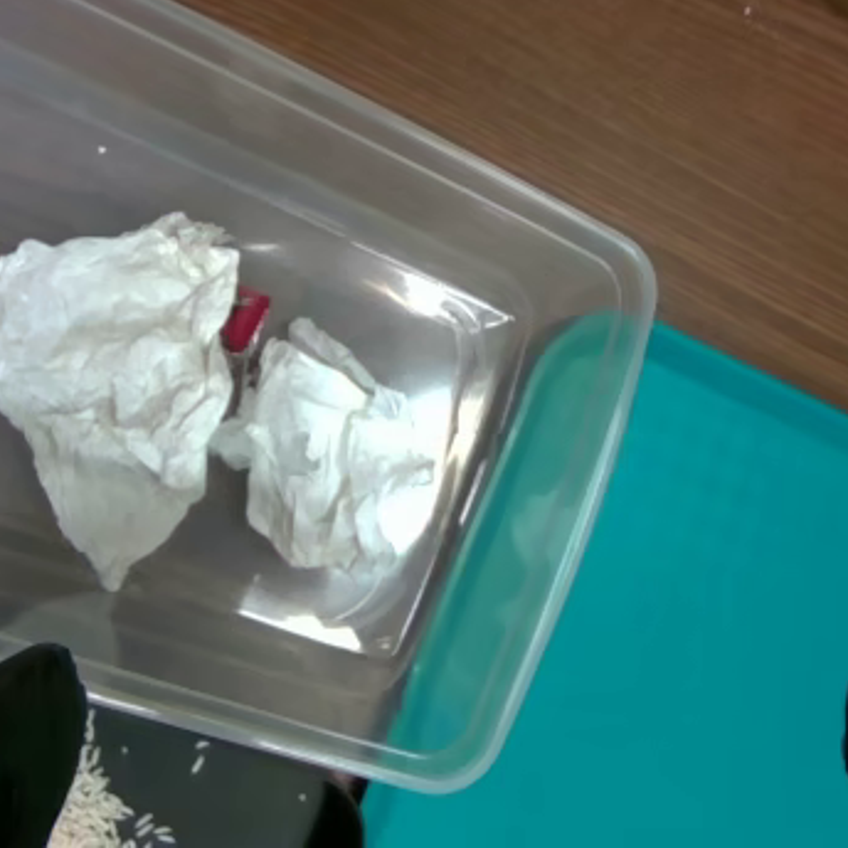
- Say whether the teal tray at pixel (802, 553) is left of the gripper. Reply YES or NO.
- NO
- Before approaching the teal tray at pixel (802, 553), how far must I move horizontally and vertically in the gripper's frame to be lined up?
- 6.6 in to the right / 6.7 in down
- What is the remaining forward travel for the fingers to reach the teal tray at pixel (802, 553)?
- about 10.1 in
